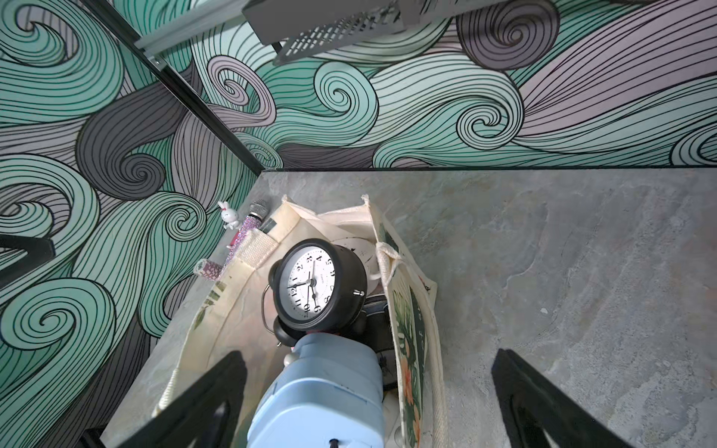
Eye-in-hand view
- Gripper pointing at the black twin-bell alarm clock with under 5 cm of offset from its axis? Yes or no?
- no
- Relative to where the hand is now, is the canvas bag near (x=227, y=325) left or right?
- left
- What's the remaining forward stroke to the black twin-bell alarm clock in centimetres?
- 13.0 cm
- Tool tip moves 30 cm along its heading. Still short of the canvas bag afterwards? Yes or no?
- no
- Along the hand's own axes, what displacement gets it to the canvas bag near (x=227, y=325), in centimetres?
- left by 15.4 cm, down by 13.2 cm, forward by 13.7 cm
